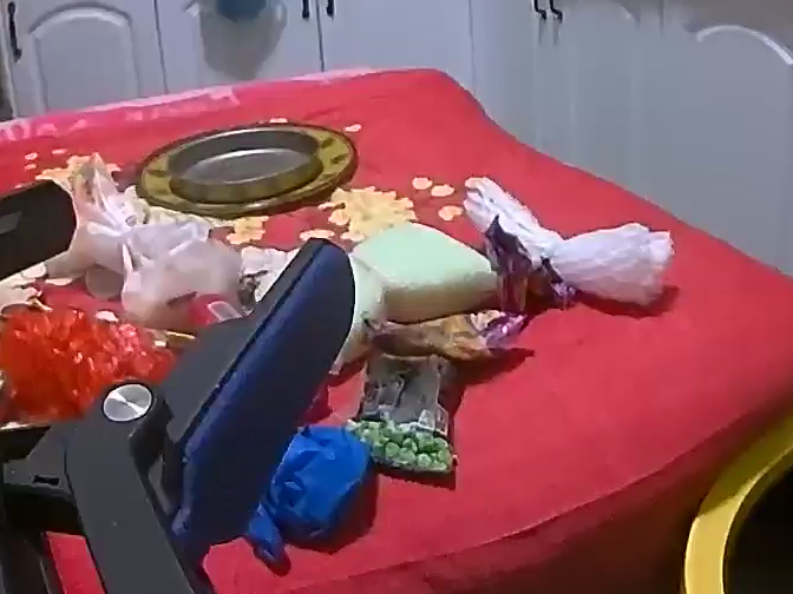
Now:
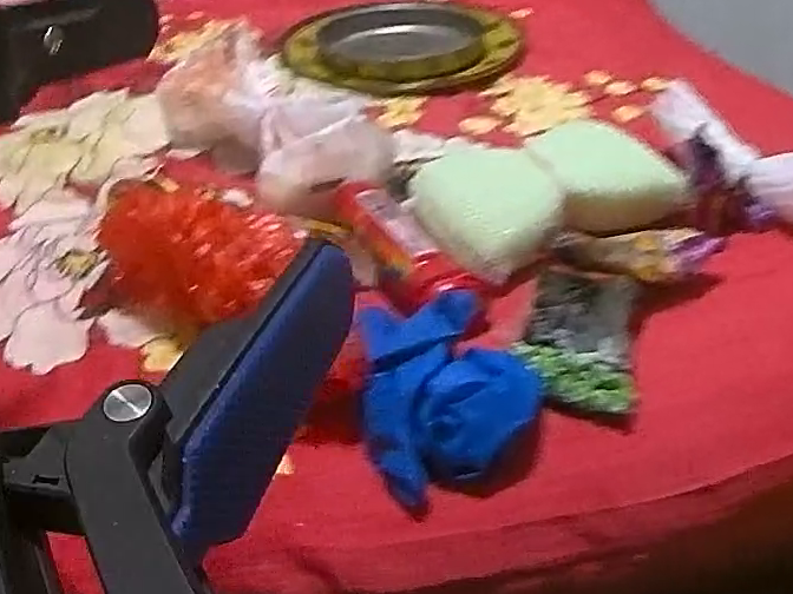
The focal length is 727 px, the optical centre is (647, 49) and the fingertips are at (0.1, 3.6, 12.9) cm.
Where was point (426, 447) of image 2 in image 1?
[277, 512]
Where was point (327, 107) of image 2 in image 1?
[176, 230]
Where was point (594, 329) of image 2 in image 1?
[411, 403]
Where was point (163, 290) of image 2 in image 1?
[52, 400]
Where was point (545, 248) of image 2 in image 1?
[368, 338]
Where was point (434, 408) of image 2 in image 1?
[280, 476]
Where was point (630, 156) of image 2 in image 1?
[445, 251]
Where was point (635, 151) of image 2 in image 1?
[450, 246]
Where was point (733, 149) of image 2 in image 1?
[533, 235]
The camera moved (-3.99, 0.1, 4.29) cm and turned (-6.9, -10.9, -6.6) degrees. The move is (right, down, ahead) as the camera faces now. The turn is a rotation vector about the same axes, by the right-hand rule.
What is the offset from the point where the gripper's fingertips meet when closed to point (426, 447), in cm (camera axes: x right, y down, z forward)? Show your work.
Same point in image 1: (277, 512)
Lens distortion: too large to triangulate
Depth by eye ≈ 19.8 cm
Right of the camera ≈ -7.0 cm
Down from the camera ≈ 12.7 cm
Offset = (right, down, depth) - fingertips = (-7.0, 12.7, 19.8) - (0.1, 3.6, 12.9) = (-7.1, 9.1, 6.9) cm
Between the fingers? no
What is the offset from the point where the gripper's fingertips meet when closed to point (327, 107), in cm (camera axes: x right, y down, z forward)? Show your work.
Same point in image 1: (176, 230)
Lens distortion: too large to triangulate
Depth by eye ≈ 33.0 cm
Right of the camera ≈ -15.7 cm
Down from the camera ≈ 2.8 cm
Offset = (right, down, depth) - fingertips = (-15.7, 2.8, 33.0) - (0.1, 3.6, 12.9) = (-15.8, -0.8, 20.1) cm
Between the fingers? no
